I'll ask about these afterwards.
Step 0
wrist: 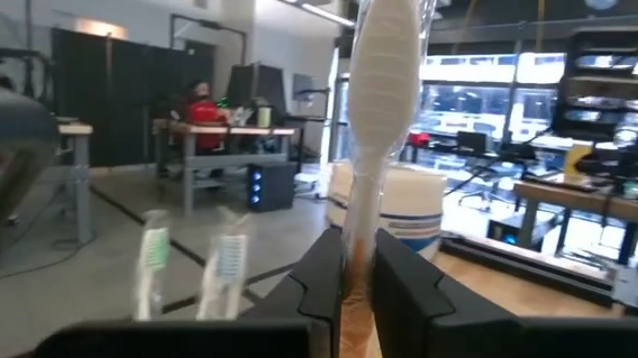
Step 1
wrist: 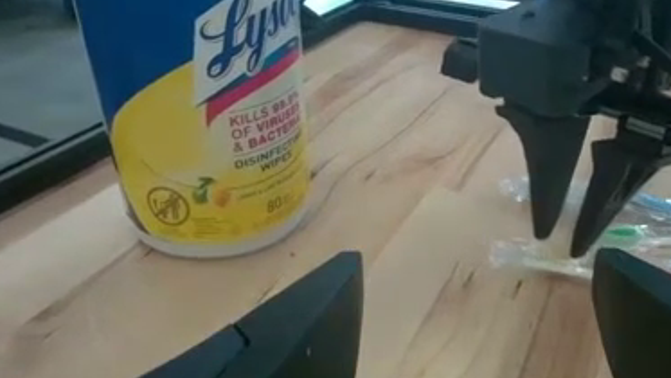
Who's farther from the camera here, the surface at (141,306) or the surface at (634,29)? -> surface at (141,306)
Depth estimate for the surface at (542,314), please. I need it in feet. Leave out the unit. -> 1.0
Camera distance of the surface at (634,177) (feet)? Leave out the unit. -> 0.9
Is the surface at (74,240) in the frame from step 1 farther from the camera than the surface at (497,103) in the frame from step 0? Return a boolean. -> False
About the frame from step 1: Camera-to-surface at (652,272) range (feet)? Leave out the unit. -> 0.3
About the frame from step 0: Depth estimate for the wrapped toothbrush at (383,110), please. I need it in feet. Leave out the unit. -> 0.3
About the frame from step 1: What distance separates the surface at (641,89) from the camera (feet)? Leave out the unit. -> 0.8
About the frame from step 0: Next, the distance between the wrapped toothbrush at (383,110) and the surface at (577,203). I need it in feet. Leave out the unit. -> 6.3
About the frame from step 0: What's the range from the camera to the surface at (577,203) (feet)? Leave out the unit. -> 5.3
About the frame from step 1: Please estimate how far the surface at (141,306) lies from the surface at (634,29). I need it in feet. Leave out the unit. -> 0.9
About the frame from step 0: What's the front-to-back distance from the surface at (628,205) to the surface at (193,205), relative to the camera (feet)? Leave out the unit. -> 8.2
